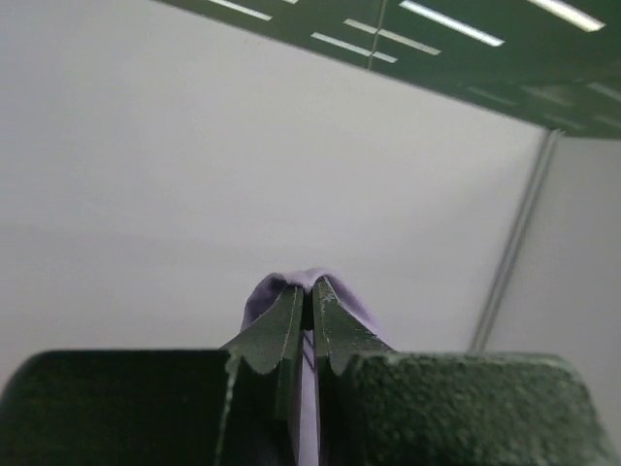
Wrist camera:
What distance is pixel [505, 315] from the camera at? (Unit: millimetres)
=> Approximately 1005 mm.
State how much farther from the camera pixel [481, 249] is than pixel [10, 124]. (Unit: millimetres)
=> Approximately 406 mm.
Measure the straight-line distance from pixel [249, 344] to pixel [10, 124]. (Unit: millimetres)
=> Approximately 627 mm.
Would pixel [249, 344] be more than 50 mm from the camera in this shot? (yes/no)
=> Yes.
Say which is nearer to the lens: pixel [235, 295] or pixel [551, 169].
=> Pixel [235, 295].
What's the range from the camera to pixel [380, 186]? (Unit: millimetres)
=> Approximately 759 mm.
I'd like to know the distance between pixel [505, 315] and pixel [380, 186]. (Unit: millimetres)
=> Approximately 543 mm.
